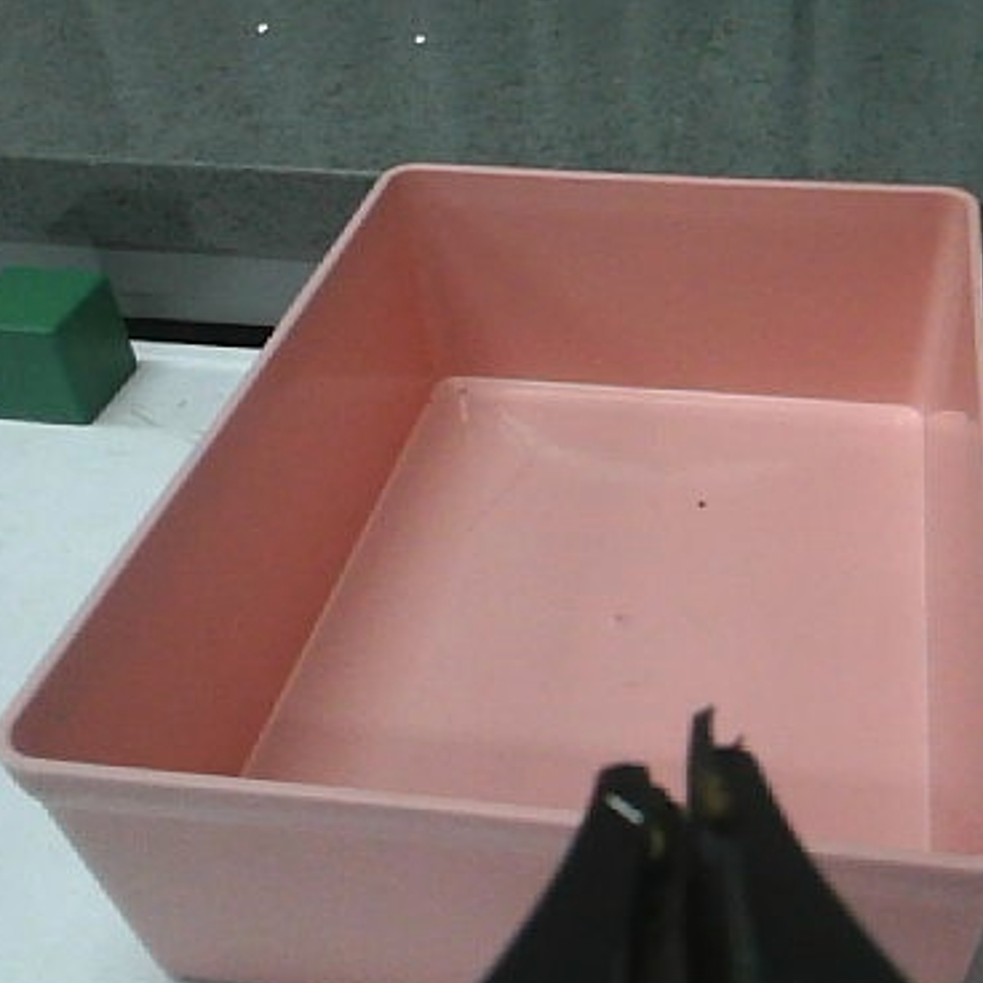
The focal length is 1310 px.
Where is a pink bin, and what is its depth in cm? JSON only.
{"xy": [591, 458], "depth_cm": 55.2}
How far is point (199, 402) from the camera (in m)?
0.593
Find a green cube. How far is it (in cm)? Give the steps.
Pixel: (44, 345)
Edges: (40, 421), (47, 272)
Apparent span = sqrt((47 - 40)^2 + (421 - 272)^2) = 149 px
Physical span: about 6.6 cm
Distance from the camera = focal length * physical span / apparent span = 1310 * 6.6 / 149 = 58.0 cm
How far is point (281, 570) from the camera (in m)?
0.450
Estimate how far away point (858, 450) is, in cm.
55.4
